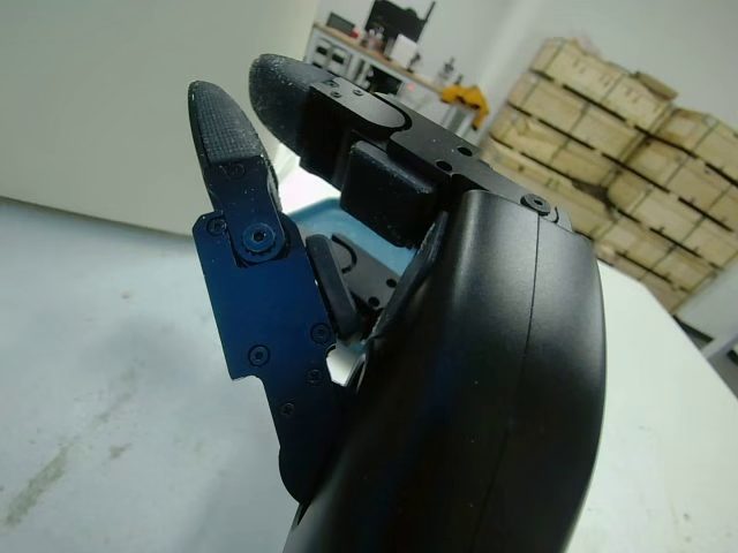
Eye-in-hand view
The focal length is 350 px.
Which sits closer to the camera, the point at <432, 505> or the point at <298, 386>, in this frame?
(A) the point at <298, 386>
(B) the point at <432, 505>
(B) the point at <432, 505>
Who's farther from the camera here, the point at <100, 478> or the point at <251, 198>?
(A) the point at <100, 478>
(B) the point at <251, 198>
(A) the point at <100, 478>
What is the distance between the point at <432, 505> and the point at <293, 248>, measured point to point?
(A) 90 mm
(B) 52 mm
(B) 52 mm
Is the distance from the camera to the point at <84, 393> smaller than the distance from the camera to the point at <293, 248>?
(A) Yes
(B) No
(B) No
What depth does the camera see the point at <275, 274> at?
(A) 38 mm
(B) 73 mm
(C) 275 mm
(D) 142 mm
(B) 73 mm
